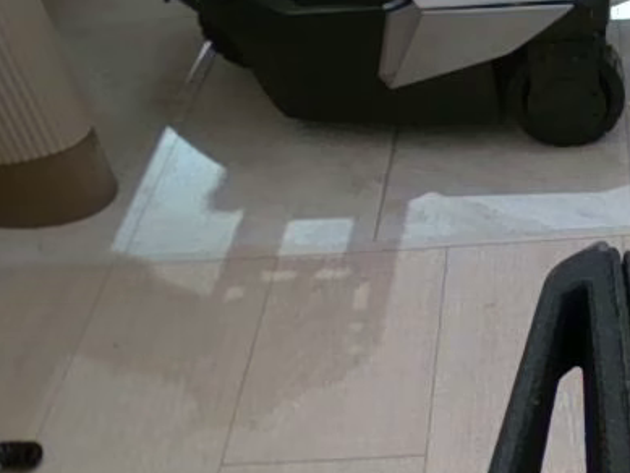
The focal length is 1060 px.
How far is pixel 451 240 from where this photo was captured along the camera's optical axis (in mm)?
1236

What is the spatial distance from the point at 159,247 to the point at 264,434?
1.164ft

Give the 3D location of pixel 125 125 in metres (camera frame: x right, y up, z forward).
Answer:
(-0.255, 0.151, 1.579)

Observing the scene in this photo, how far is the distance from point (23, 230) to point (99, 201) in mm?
99

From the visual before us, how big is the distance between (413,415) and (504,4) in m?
0.492

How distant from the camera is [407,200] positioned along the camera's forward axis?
1.313 m

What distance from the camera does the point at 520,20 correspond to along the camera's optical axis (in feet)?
3.992

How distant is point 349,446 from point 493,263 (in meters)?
0.289

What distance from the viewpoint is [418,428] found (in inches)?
40.58

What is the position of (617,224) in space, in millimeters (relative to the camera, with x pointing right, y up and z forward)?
(348, 15, 1184)

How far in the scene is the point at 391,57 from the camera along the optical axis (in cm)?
131.2

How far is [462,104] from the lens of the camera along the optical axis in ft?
4.356

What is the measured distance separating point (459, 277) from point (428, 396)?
0.573 feet

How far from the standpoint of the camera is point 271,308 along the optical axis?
121.6 centimetres

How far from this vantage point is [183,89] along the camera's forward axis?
161.9cm

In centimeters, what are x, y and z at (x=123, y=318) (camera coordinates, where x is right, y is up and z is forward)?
(-21.0, -9.6, 125.7)

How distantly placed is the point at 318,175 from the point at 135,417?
1.356 feet

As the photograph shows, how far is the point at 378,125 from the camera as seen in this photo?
1450mm
